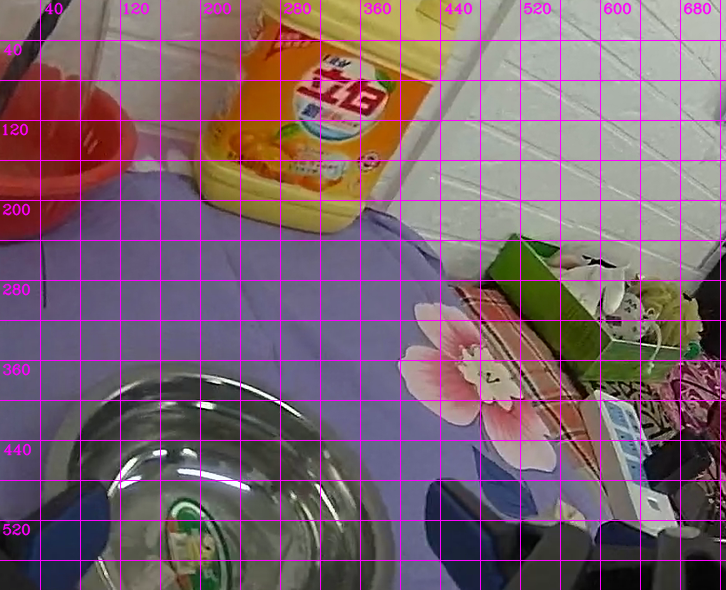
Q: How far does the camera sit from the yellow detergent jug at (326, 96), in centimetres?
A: Maybe 45.3 cm.
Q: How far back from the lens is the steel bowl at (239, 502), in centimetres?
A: Maybe 27.7 cm.
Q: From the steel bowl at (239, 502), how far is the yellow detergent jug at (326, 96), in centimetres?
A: About 29.8 cm, straight-line.
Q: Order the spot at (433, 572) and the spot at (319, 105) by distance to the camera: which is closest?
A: The spot at (433, 572) is closer to the camera.
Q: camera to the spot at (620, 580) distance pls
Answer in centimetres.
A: Its depth is about 8.8 cm.
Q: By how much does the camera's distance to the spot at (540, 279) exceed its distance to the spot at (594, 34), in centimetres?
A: My estimate is 14.9 cm.
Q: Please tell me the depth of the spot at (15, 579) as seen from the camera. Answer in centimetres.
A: Around 7.0 cm.
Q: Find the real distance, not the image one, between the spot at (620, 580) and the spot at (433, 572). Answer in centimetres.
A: The distance is about 25.4 cm.
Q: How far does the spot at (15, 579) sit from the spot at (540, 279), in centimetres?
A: Estimated: 80.4 cm.
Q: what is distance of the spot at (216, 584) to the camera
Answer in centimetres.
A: About 25.2 cm.
